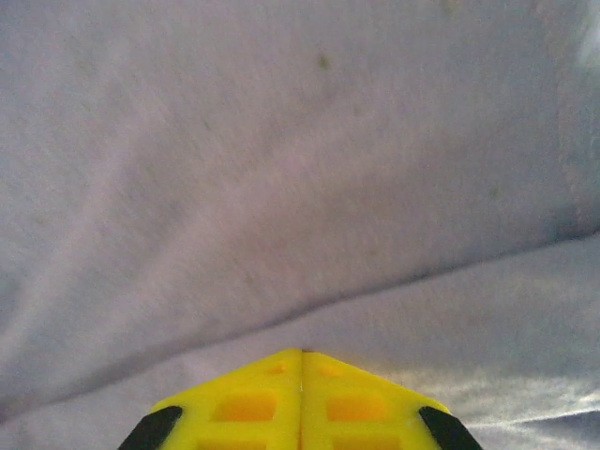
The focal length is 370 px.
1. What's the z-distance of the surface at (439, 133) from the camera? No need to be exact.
roughly 9 cm
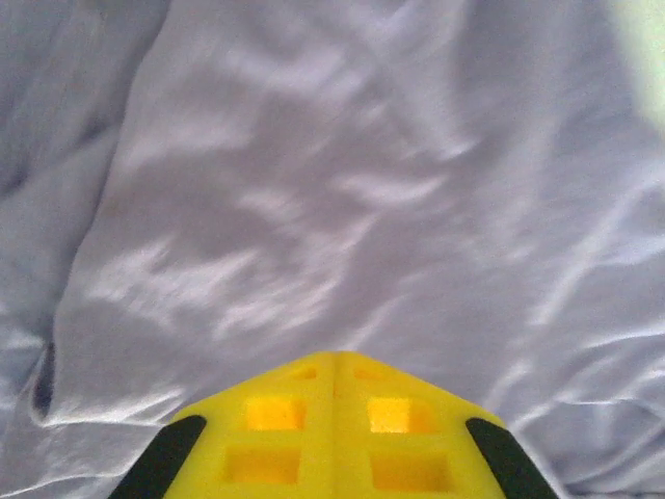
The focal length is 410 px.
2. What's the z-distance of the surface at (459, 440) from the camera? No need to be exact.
roughly 6 cm
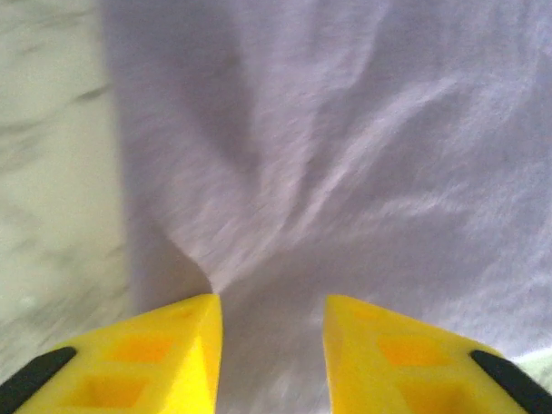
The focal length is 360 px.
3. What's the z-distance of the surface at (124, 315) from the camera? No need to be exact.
roughly 9 cm
